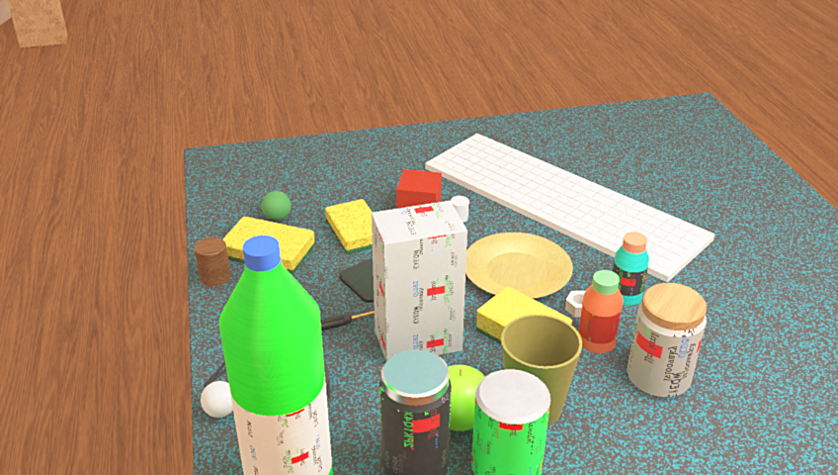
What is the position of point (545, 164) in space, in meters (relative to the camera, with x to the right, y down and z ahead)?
(0.201, -0.115, 1.426)

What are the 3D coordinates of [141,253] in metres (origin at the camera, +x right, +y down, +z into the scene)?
(-0.813, 0.048, 2.648)

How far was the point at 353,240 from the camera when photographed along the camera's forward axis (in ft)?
4.103

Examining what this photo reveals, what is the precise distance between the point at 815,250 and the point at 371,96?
7.851 feet

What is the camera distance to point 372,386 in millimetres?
1052

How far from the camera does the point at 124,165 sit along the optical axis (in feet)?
10.016

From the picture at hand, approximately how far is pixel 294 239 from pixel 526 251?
32.1 cm

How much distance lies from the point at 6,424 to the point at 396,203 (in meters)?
1.320

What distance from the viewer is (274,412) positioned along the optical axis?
803 mm

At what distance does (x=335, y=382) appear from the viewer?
3.469 feet

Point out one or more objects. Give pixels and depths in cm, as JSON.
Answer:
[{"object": "plate", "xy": [518, 264], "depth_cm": 123.6}, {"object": "bottle", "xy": [631, 266], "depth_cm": 113.7}]

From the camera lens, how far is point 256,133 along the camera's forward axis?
10.626 ft

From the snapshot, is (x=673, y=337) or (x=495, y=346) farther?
(x=495, y=346)

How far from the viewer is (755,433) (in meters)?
0.994

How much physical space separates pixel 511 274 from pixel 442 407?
38.1cm

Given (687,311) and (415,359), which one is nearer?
(415,359)

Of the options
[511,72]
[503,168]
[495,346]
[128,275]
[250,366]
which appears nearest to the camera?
[250,366]

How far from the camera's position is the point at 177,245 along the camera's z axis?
2.681 metres
